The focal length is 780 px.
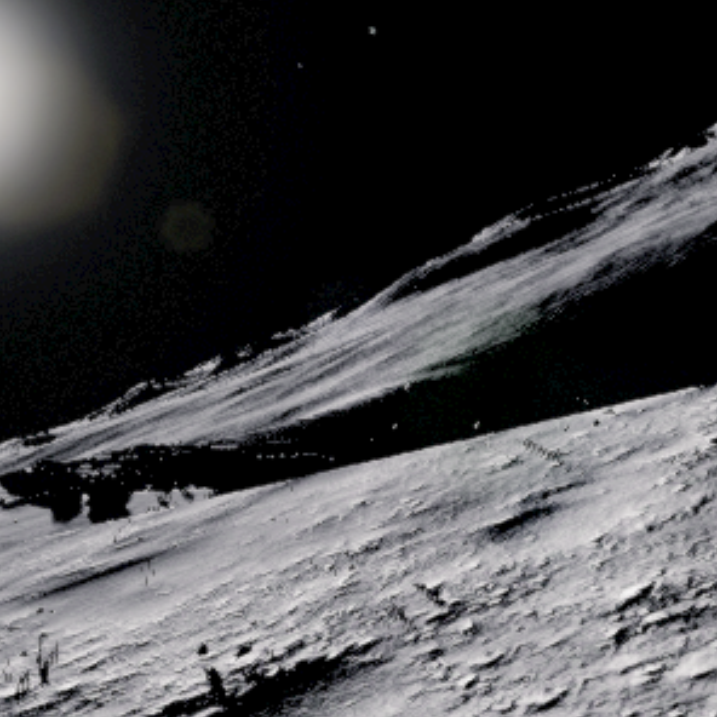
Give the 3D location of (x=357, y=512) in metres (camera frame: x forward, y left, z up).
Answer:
(4.23, 0.04, -0.79)

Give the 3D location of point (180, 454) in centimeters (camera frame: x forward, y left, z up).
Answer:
(1048, 247, -129)

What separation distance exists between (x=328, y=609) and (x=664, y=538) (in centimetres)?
104

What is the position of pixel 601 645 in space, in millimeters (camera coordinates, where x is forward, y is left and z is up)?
(1709, -465, -562)

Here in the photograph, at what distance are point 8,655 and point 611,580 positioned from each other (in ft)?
9.21

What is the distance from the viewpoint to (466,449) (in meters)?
5.00

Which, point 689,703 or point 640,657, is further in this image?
point 640,657

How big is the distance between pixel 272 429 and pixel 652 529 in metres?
54.5

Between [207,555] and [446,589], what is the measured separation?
222 cm

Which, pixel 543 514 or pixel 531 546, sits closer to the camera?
pixel 531 546

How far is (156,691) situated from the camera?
2314 mm

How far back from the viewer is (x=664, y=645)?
1.62 m

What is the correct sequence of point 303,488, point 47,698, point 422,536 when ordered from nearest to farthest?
point 47,698 < point 422,536 < point 303,488

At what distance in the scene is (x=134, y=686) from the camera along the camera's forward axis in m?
2.43

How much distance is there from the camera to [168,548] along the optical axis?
16.0 feet

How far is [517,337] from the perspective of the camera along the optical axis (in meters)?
80.8

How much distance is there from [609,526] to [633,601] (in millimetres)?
701

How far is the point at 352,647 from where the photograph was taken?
217 cm

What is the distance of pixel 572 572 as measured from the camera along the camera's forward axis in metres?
2.23

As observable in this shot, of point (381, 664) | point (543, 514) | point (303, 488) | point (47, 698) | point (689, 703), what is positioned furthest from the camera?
point (303, 488)

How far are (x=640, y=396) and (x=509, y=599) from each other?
70.6 metres

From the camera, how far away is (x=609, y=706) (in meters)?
1.45

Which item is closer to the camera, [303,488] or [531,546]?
[531,546]
